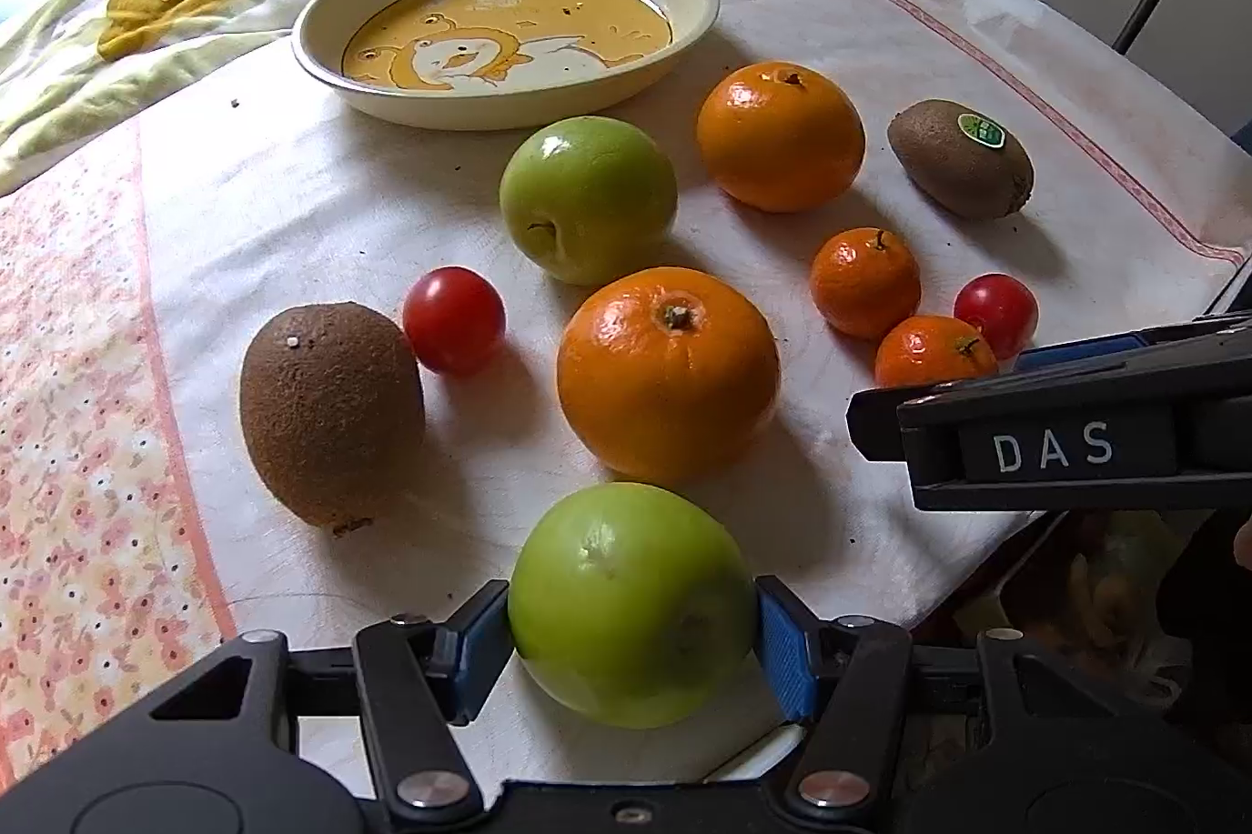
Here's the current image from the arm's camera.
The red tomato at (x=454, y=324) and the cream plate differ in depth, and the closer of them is the red tomato.
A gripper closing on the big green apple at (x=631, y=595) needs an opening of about 0.05 meters.
